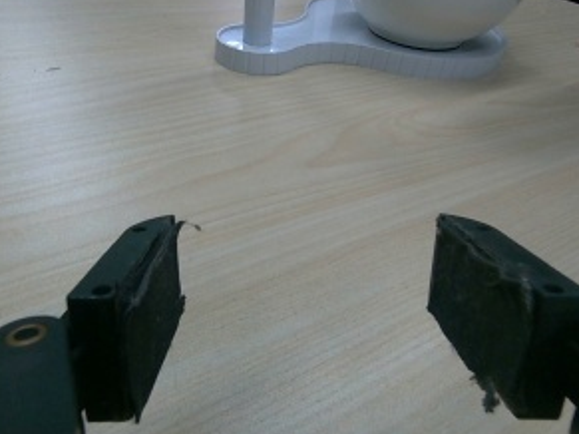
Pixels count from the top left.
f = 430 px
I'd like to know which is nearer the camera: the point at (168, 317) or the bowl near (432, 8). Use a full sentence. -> When the point at (168, 317) and the bowl near (432, 8) are compared by distance to the camera, the closer is the point at (168, 317).
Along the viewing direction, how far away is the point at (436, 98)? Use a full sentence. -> The distance between the lens and the point at (436, 98) is 29.8 centimeters.
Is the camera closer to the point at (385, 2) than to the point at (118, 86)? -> No.
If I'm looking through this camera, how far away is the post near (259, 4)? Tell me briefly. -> The camera depth at the post near (259, 4) is 28.0 centimeters.
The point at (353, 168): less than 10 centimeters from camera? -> No.
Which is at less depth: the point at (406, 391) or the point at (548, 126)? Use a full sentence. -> The point at (406, 391) and the point at (548, 126) differ in depth, and the closer of them is the point at (406, 391).
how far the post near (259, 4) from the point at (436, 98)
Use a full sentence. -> The vector from the post near (259, 4) to the point at (436, 98) has a length of 13.4 centimeters.
